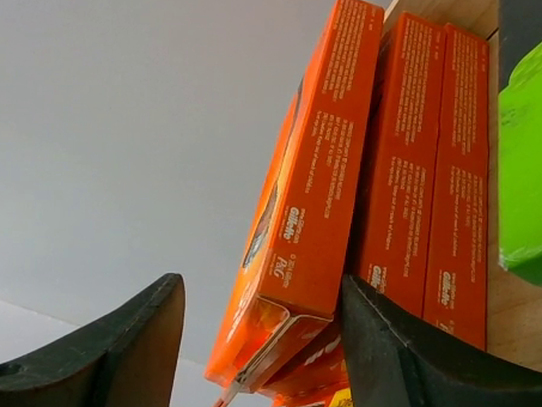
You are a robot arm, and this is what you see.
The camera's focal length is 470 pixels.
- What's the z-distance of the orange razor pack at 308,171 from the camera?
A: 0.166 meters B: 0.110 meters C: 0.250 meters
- A: 0.166 meters
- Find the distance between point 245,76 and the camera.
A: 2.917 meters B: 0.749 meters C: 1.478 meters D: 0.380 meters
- D: 0.380 meters
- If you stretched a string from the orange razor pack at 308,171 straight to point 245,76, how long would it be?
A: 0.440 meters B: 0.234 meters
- B: 0.234 meters
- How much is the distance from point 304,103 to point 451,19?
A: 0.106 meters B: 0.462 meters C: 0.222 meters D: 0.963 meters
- A: 0.106 meters
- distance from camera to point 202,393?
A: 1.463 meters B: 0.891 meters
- B: 0.891 meters
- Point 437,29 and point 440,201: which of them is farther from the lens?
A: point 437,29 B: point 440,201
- A: point 437,29
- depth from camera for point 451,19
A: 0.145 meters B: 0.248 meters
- B: 0.248 meters
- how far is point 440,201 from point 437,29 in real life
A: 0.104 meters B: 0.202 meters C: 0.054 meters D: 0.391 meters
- A: 0.104 meters
